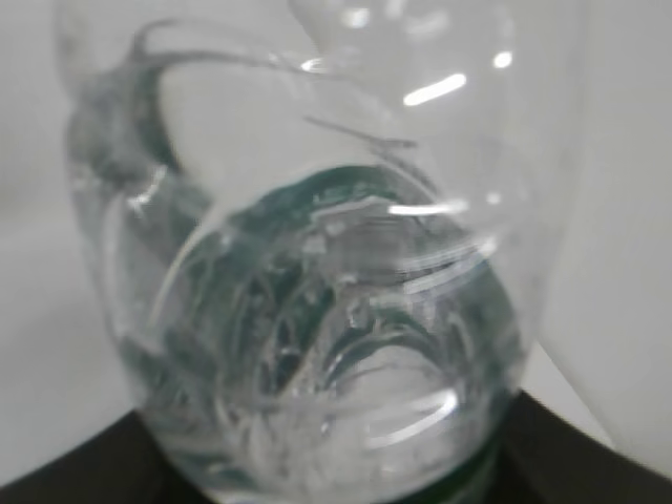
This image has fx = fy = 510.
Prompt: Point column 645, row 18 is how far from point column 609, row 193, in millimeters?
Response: 131 mm.

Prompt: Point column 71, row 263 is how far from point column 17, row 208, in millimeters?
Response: 32 mm.

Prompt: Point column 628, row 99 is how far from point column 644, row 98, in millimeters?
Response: 10 mm.

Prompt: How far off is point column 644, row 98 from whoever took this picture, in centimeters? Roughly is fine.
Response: 38 cm.

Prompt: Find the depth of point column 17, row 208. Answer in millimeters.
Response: 221 mm.

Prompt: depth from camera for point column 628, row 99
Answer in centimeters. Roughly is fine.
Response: 39 cm.

